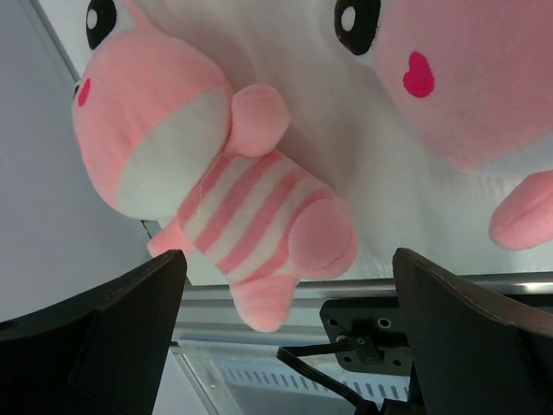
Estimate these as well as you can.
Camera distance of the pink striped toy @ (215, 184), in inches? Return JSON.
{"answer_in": 7.6}
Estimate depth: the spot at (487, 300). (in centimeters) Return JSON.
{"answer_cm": 8.8}
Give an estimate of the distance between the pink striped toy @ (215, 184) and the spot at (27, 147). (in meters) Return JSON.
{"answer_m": 0.216}
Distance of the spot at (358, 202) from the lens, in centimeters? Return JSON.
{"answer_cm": 23.3}
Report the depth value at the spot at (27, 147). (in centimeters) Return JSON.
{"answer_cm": 31.1}
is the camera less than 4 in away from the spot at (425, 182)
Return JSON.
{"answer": false}
